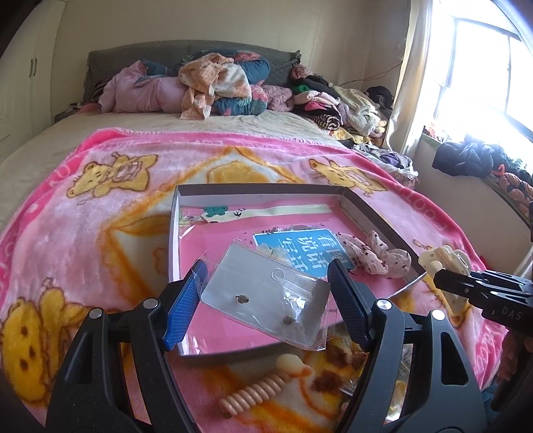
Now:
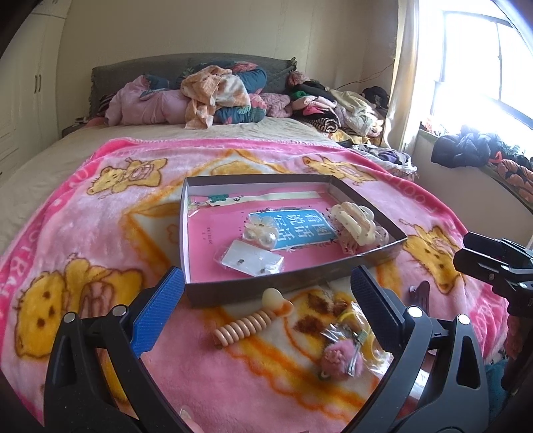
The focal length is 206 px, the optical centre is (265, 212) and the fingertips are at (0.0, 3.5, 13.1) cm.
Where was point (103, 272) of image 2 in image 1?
[80, 313]
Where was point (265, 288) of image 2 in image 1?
[279, 351]
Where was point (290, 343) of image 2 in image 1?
[306, 404]
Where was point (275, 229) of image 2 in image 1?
[285, 258]
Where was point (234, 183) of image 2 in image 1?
[235, 192]
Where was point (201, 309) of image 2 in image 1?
[201, 369]
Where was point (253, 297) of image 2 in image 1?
[262, 355]
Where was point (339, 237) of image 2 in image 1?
[356, 267]
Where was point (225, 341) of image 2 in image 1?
[234, 411]
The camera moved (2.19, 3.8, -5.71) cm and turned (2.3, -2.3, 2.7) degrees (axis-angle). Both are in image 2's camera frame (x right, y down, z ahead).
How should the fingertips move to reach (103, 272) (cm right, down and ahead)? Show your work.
In image 1: (80, 313)
Lens distortion: too large to triangulate
Estimated depth ≈ 17.4 cm
Right of the camera ≈ -18.6 cm
Down from the camera ≈ 7.0 cm
Offset = (right, down, depth) − fingertips = (-18.6, 7.0, 17.4) − (0.0, 3.5, 13.1) = (-18.6, 3.5, 4.3) cm
If I closed now, would that point be between the fingertips? no
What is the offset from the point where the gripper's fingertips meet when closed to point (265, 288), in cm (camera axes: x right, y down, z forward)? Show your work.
In image 1: (279, 351)
Lens distortion: too large to triangulate
Estimated depth ≈ 18.7 cm
Right of the camera ≈ 0.0 cm
Down from the camera ≈ 7.3 cm
Offset = (right, down, depth) − fingertips = (0.0, 7.3, 18.7) − (0.0, 3.5, 13.1) = (0.0, 3.8, 5.6) cm
If I closed now, would that point be between the fingertips? no
